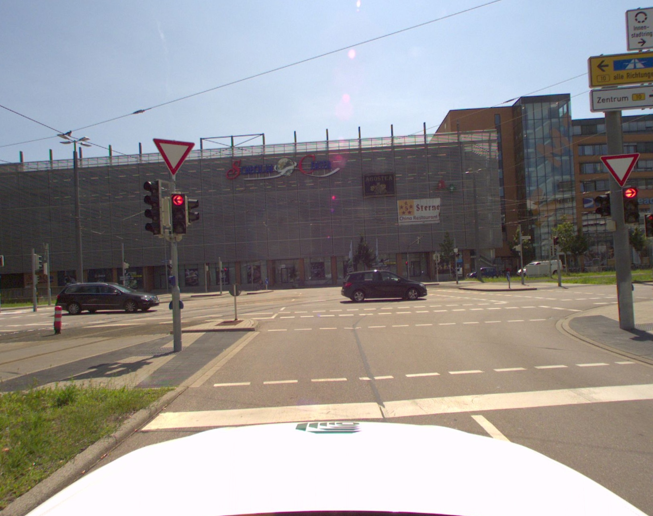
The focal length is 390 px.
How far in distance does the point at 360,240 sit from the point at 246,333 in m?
46.1

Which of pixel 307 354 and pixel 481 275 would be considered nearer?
pixel 307 354

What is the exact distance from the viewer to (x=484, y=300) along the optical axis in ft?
58.2

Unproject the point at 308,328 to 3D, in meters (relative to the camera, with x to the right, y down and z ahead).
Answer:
(-0.53, 1.97, 10.95)

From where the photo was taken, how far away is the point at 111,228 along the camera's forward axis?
6575 centimetres

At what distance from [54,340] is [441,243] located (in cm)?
5195

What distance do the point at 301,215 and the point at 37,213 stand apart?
4532 centimetres

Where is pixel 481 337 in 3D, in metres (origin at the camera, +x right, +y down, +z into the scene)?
(3.46, 1.78, 8.71)

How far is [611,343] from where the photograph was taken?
757cm

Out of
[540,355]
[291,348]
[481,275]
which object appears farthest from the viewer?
[481,275]

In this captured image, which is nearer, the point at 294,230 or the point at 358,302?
the point at 358,302

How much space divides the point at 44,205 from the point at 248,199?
114 feet

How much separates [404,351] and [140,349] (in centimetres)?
556

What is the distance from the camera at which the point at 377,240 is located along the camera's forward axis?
2436 inches

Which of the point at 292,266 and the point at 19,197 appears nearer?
the point at 292,266

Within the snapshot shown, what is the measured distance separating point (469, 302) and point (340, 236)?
46987 millimetres

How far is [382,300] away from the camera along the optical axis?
19789 millimetres

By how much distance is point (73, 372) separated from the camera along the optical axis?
243 inches

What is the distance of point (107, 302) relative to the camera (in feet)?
61.0

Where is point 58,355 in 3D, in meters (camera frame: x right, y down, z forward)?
(-5.55, 1.98, 7.91)

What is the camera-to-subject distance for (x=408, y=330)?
10.1 meters

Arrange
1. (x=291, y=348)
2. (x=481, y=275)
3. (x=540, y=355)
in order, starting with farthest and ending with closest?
(x=481, y=275) > (x=291, y=348) > (x=540, y=355)

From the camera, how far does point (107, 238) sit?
6567 cm
